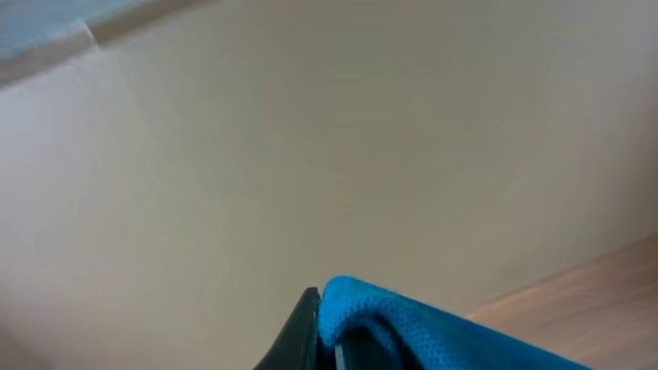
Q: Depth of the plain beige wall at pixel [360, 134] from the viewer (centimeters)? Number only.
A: 54.4
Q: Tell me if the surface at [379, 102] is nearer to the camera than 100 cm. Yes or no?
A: Yes
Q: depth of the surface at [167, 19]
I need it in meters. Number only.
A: 0.437
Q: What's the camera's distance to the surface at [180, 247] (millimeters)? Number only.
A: 579
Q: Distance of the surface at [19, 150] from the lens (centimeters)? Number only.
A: 47.4
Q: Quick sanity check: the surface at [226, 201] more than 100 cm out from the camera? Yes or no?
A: No
